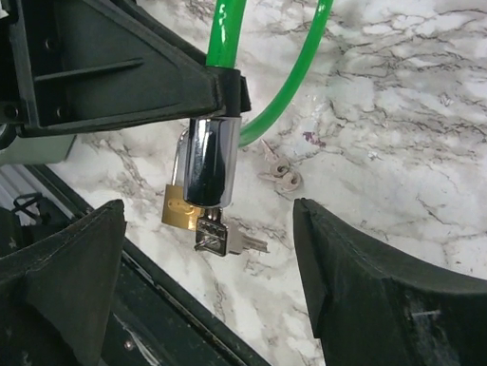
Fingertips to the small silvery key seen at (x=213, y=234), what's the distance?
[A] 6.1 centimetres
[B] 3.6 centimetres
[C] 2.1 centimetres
[C] 2.1 centimetres
